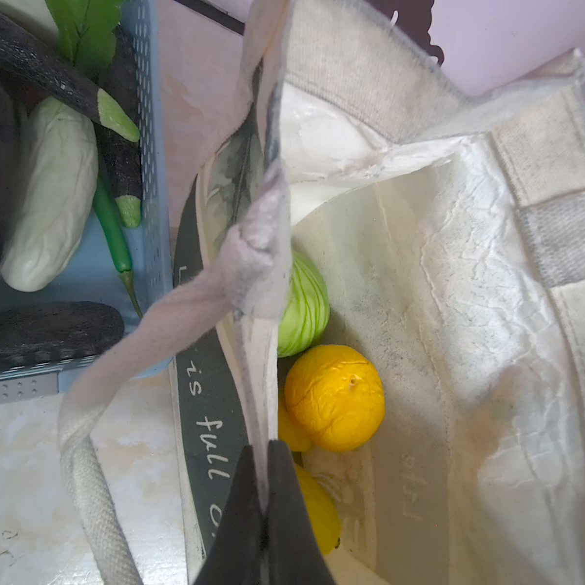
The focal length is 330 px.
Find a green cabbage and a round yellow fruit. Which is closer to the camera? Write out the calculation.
Green cabbage: at (308, 318), depth ~ 24.7 cm
Round yellow fruit: at (334, 397), depth ~ 22.5 cm
Compare the depths: 22.5 < 24.7
Closer: round yellow fruit
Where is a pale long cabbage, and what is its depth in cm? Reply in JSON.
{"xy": [61, 135], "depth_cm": 22.5}
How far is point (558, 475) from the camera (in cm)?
17.2
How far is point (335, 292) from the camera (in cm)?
25.5
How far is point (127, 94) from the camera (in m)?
0.27
